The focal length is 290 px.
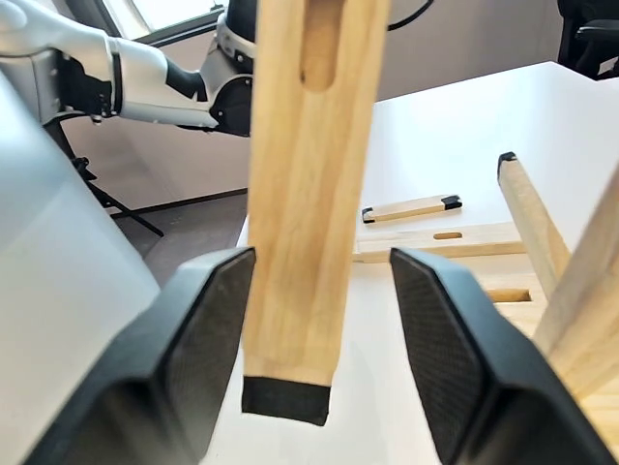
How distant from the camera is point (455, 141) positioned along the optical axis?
531mm

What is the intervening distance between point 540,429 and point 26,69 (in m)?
0.396

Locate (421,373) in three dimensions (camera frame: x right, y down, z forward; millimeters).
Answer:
(29, 34, 79)

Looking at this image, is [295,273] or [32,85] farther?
[32,85]

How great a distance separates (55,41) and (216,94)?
139mm

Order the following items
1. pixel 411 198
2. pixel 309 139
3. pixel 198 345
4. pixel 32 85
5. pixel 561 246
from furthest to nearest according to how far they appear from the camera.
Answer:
pixel 411 198 > pixel 32 85 > pixel 561 246 > pixel 309 139 > pixel 198 345

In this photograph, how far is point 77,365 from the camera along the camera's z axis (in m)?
0.196

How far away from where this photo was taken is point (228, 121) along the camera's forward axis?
34.3 centimetres

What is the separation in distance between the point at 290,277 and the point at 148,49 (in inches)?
12.30

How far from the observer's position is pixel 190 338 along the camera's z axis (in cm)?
6.2

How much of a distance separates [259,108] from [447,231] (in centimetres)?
29.2

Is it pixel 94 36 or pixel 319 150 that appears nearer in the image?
pixel 319 150

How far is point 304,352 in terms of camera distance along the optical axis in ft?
0.439

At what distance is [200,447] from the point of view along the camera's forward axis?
69mm

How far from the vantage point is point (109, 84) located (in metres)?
0.289

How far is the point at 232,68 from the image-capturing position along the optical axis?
308mm

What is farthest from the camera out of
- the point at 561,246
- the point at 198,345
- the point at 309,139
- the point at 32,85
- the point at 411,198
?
the point at 411,198

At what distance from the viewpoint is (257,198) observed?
124 millimetres

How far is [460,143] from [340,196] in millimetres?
495

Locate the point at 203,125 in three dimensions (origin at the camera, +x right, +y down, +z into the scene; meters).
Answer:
(-0.129, -0.141, 0.344)

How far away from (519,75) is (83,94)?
2.722 ft

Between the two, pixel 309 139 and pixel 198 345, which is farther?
pixel 309 139

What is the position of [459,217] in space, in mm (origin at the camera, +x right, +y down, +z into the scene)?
(193, -38, 390)
